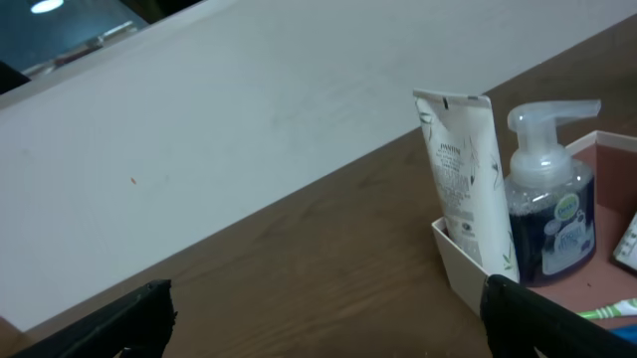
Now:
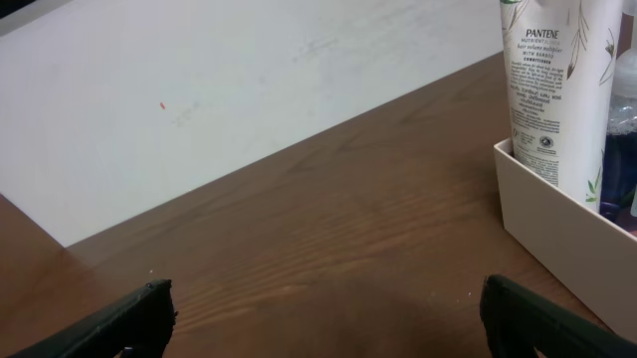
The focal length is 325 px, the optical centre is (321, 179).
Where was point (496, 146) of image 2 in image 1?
[433, 224]
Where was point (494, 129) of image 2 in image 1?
hidden
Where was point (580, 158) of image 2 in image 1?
[493, 239]
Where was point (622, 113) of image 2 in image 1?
[523, 198]
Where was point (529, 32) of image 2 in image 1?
[442, 145]
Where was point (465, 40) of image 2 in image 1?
[410, 108]
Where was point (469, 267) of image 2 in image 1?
[425, 327]
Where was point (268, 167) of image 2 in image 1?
[239, 233]
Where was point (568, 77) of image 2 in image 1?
[472, 184]
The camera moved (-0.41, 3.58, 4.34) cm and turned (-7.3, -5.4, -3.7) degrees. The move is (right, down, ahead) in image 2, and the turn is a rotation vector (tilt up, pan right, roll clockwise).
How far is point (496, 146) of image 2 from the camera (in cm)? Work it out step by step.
In image 1: (433, 224)
Lens distortion: small
Without the rotation = (433, 224) rotated by (7.3, 5.4, 3.7) degrees = (465, 192)
Parallax in y = 192 - 146 = 46 px
Pixels from centre = 192 - 179 = 13 px
Depth = (focal length · move down - pixels from centre · move ahead) / parallax = (325 · 3.58 - 13 · 4.34) / 46 = (1163.5 - 56.42) / 46 = 1107.08 / 46 = 24.1 cm
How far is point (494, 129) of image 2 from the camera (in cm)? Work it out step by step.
In image 1: hidden, so can't triangulate
Depth ≈ 42.0 cm
